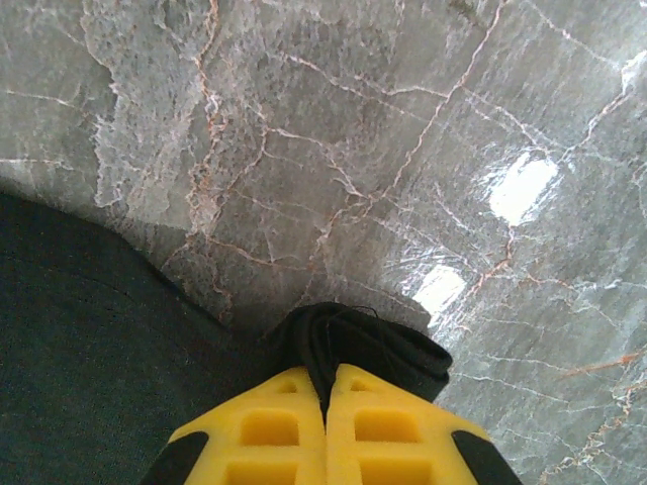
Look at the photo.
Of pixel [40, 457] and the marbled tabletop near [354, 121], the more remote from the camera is pixel [40, 457].
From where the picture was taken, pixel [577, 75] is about 8.3 cm away.
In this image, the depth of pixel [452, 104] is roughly 8.4 cm.
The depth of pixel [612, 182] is 9.1 cm.
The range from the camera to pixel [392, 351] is 10.2 cm.
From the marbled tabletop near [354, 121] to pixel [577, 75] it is 4.8 cm.
